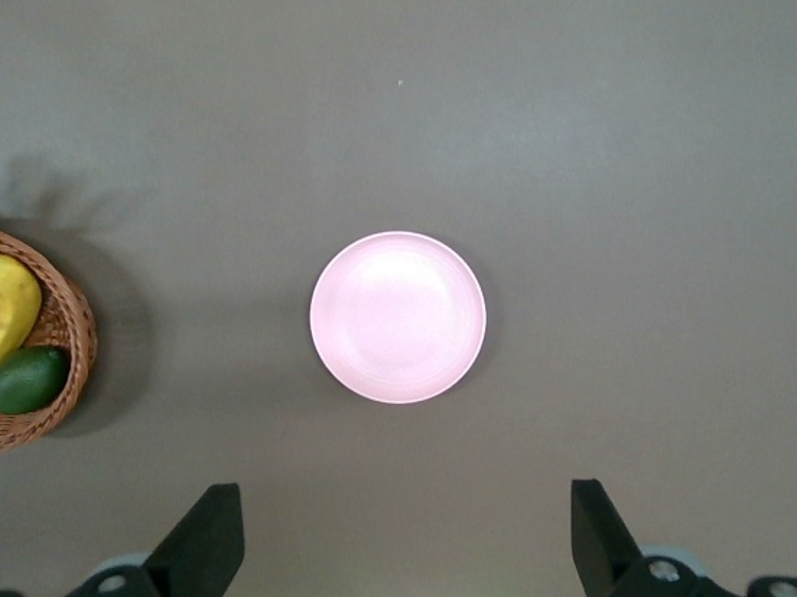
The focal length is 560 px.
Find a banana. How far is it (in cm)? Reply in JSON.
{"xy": [5, 319], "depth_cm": 58.9}
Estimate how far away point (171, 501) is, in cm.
67.8
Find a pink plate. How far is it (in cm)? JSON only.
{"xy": [397, 319], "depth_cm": 64.3}
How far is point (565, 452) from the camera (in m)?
0.675
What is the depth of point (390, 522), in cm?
68.5
